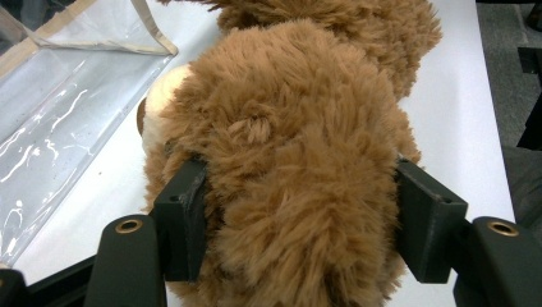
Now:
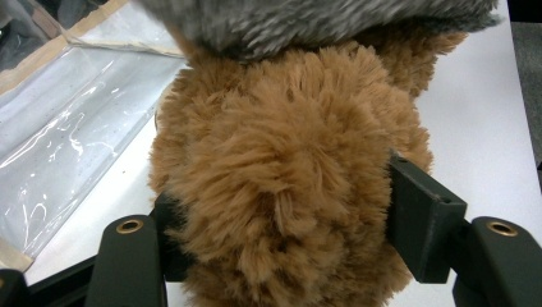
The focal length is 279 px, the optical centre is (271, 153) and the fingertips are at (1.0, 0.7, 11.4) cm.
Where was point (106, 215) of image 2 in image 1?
[85, 218]
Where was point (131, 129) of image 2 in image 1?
[105, 130]
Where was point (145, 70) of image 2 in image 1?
[117, 70]
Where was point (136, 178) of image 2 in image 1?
[113, 178]
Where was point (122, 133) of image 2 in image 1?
[96, 134]
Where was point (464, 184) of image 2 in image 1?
[446, 174]
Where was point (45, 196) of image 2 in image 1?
[19, 202]
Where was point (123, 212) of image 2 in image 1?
[102, 214]
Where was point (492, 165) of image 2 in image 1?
[464, 152]
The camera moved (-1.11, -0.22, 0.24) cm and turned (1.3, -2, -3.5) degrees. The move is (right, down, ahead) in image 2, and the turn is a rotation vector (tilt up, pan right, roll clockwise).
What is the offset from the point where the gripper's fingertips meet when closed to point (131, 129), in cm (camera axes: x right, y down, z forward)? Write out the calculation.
In image 1: (105, 130)
Lens distortion: small
Corrected for the turn = (105, 130) rotated by (-1.3, 2, 3.5) degrees = (120, 127)
Shift in x = 120 - 131 = -11 px
Pixels from centre = 120 - 271 = -151 px
Depth = (focal length · move right - pixels from centre · move ahead) / shift = (279 · (-1.11) - (-151) · 0.24) / (-11) = (-309.69 - (-36.24)) / (-11) = -273.45 / (-11) = 24.9 cm
Right of the camera = (x - centre x) · depth / focal length = (131 - 271) · 24.9 / 279 = -12.5 cm
Down from the camera = (y - centre y) · depth / focal length = (129 - 153) · 24.9 / 279 = -2.1 cm
From the fingertips = (right, down, depth) - fingertips = (-12.5, -2.1, 24.9) - (1.0, 0.7, 11.4) = (-13.5, -2.8, 13.5) cm
Between the fingers? no
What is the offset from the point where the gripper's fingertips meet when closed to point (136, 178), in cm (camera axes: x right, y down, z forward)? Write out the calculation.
In image 1: (113, 178)
Lens distortion: small
Corrected for the turn = (113, 178) rotated by (-1.3, 2, 3.5) degrees = (124, 175)
Shift in x = 124 - 136 = -12 px
Pixels from centre = 124 - 271 = -147 px
Depth = (focal length · move right - pixels from centre · move ahead) / shift = (279 · (-1.11) - (-147) · 0.24) / (-12) = (-309.69 - (-35.28)) / (-12) = -274.41 / (-12) = 22.9 cm
Right of the camera = (x - centre x) · depth / focal length = (136 - 271) · 22.9 / 279 = -11.1 cm
Down from the camera = (y - centre y) · depth / focal length = (178 - 153) · 22.9 / 279 = 2.1 cm
From the fingertips = (right, down, depth) - fingertips = (-11.1, 2.1, 22.9) - (1.0, 0.7, 11.4) = (-12.1, 1.4, 11.5) cm
Between the fingers? no
